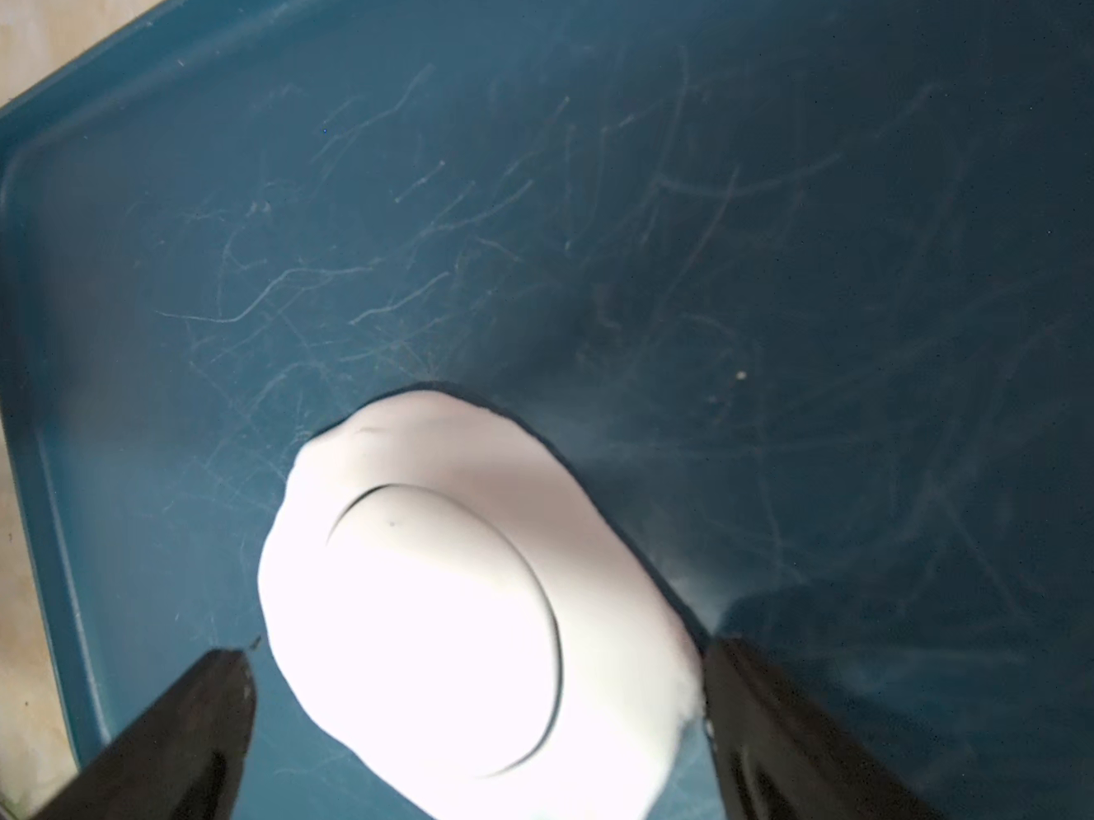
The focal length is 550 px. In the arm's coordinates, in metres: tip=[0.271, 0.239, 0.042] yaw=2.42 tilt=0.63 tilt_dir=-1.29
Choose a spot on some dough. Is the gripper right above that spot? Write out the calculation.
Dough: pixel (484, 647)
Where the gripper would land: (528, 625)
Gap right in the image ≈ -0.010 m
Gap up in the image ≈ -0.008 m
Image right, in the arm's axes = (cos(yaw), sin(yaw)) = (cos(2.42), sin(2.42)) = (-0.751, 0.661)
Image up, in the arm's axes = (-sin(yaw), cos(yaw)) = (-0.661, -0.751)
Move = gap right × image right + gap up × image up = -0.010 × (-0.751, 0.661) + (-0.008) × (-0.661, -0.751) = (0.013, -0.001) m
Goal = tip + move = (0.271, 0.239) + (0.013, -0.001) = (0.284, 0.238) m
Length of the move = √(0.013² + (-0.001)²) = 0.013 m
Lined up (within 0.02 m)? 0.013 < 0.02, so yes
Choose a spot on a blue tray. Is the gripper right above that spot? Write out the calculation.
Blue tray: pixel (786, 184)
Where the gripper would land: (528, 625)
Gap right in the image ≈ 0.040 m
Gap up in the image ≈ 0.079 m
Image right, in the arm's axes = (cos(yaw), sin(yaw)) = (cos(2.42), sin(2.42)) = (-0.751, 0.661)
Image up, in the arm's axes = (-sin(yaw), cos(yaw)) = (-0.661, -0.751)
Move = gap right × image right + gap up × image up = 0.040 × (-0.751, 0.661) + 0.079 × (-0.661, -0.751) = (-0.082, -0.033) m
Goal = tip + move = (0.271, 0.239) + (-0.082, -0.033) = (0.189, 0.206) m
Length of the move = √((-0.082)² + (-0.033)²) = 0.088 m
Lined up (within 0.02 m)? 0.088 ≥ 0.02, so no
